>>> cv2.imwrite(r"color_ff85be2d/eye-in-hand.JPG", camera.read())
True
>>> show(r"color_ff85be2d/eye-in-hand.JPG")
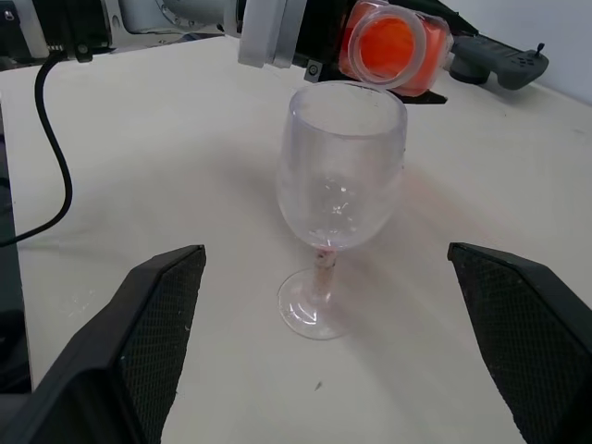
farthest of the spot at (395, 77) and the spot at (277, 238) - The spot at (277, 238).
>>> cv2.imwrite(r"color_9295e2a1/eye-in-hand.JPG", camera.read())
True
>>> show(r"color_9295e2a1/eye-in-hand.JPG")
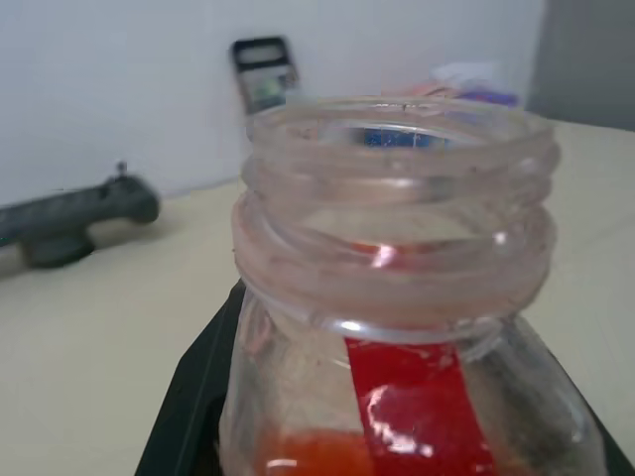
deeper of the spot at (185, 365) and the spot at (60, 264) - The spot at (60, 264).
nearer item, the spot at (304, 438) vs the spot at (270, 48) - The spot at (304, 438).
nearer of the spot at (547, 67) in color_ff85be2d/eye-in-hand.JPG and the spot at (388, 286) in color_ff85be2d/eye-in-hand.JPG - The spot at (388, 286) in color_ff85be2d/eye-in-hand.JPG.
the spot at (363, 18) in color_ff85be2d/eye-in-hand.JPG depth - 19.6 cm.
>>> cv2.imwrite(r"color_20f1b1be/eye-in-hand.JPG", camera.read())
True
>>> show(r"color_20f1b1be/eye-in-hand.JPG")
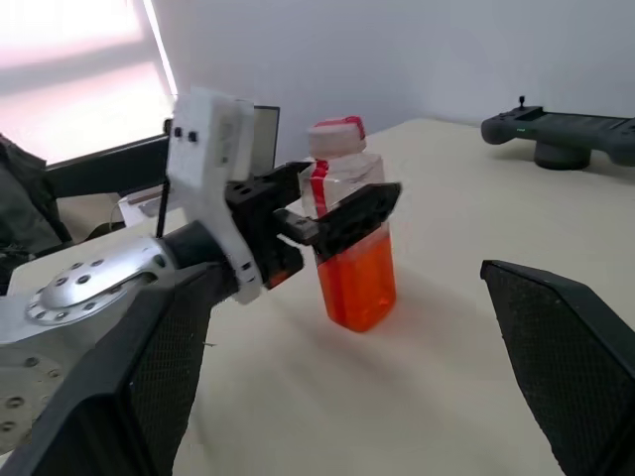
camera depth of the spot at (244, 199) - 22.3 cm.
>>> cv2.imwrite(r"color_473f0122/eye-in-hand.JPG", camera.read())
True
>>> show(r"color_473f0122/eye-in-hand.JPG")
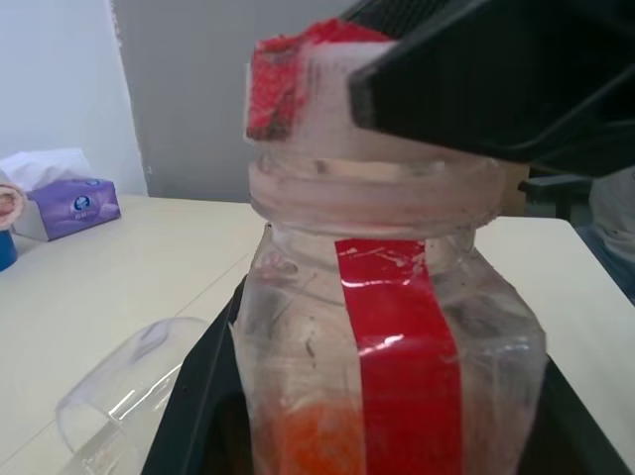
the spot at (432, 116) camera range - 6.3 cm.
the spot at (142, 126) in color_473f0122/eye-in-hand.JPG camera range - 81.1 cm.
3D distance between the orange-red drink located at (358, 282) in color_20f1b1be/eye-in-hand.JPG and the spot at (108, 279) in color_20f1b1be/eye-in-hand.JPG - 16.7 cm.
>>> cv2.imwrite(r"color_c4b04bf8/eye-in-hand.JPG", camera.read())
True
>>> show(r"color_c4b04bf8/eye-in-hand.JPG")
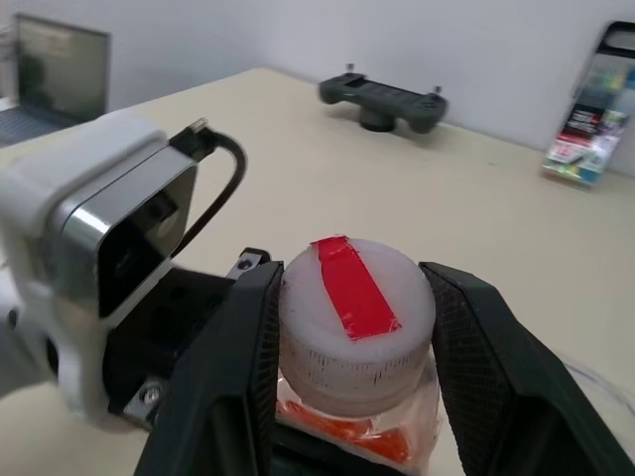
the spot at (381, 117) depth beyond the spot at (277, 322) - 53.7 cm.
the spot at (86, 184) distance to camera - 10.0 cm.
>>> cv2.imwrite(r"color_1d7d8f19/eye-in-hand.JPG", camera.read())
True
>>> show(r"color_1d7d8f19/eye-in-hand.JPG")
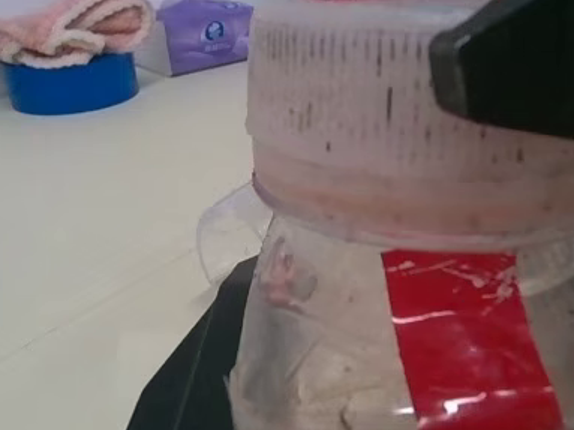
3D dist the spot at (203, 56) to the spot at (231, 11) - 6.4 cm.
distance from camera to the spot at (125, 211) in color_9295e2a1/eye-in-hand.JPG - 40.0 cm.
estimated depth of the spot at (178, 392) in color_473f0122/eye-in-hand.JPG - 6.3 cm.
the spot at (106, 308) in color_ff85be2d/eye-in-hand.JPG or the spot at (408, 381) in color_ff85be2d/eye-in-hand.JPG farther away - The spot at (408, 381) in color_ff85be2d/eye-in-hand.JPG.
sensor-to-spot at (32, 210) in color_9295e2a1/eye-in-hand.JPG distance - 40.1 cm.
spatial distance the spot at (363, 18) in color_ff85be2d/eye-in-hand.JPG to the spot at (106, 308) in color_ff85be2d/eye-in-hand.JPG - 19.5 cm.
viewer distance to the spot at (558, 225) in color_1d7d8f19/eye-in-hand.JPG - 5.7 cm.
